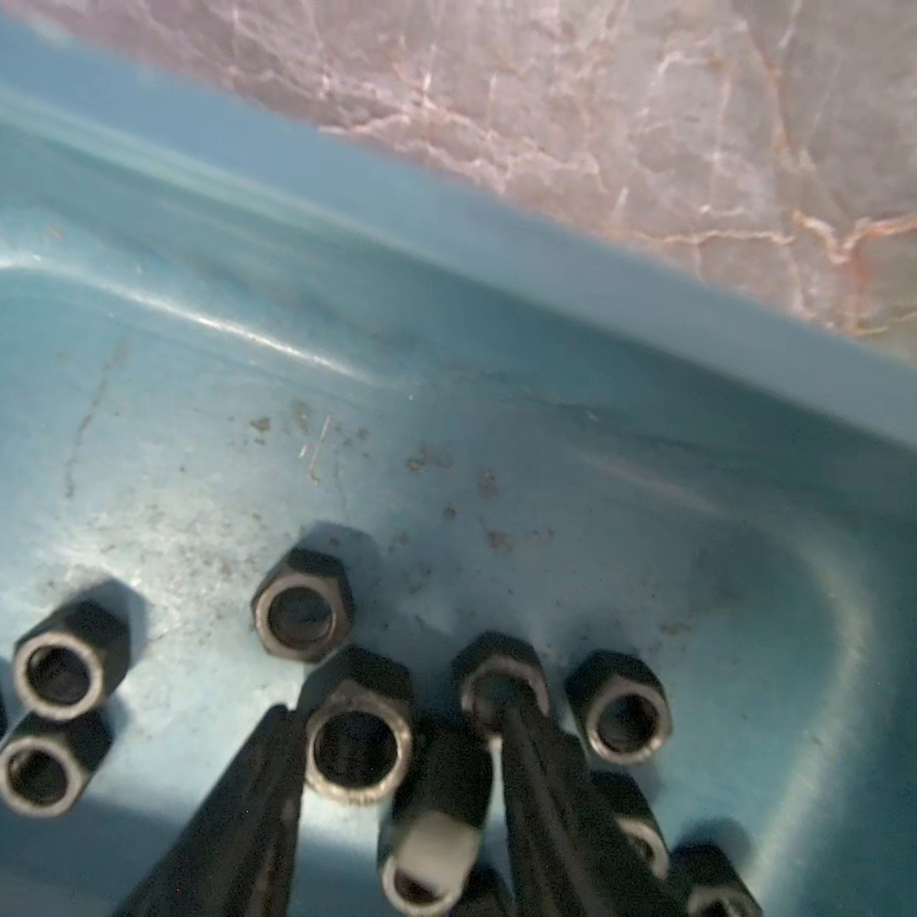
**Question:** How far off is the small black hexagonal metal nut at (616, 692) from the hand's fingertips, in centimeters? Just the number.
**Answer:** 4.4

